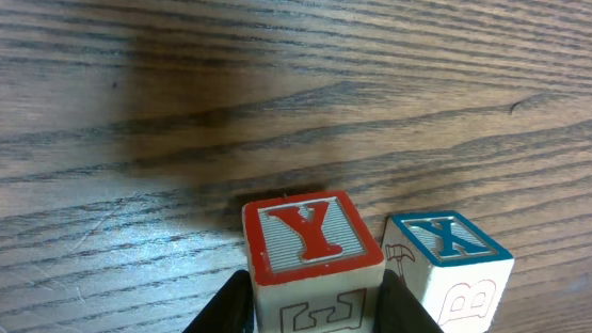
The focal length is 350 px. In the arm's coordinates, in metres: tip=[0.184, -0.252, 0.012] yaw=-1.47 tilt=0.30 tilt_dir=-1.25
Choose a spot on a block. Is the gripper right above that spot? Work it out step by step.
Block: pixel (315, 253)
Going straight down, the gripper lands at: (305, 290)
Gap right in the picture: about 0.001 m
Gap up in the picture: about 0.017 m
Picture right, in the arm's axes = (cos(yaw), sin(yaw)) = (cos(-1.47), sin(-1.47)) = (0.101, -0.995)
Picture up, in the arm's axes = (-sin(yaw), cos(yaw)) = (0.995, 0.101)
Move = gap right * picture right + gap up * picture up = 0.001 * (0.101, -0.995) + 0.017 * (0.995, 0.101) = (0.017, 0.001) m
Target = tip + move = (0.184, -0.252) + (0.017, 0.001) = (0.201, -0.251) m
Length of the move = sqrt(0.017^2 + 0.001^2) = 0.017 m
Lined up (within 0.02 m)? 0.017 < 0.02, so yes
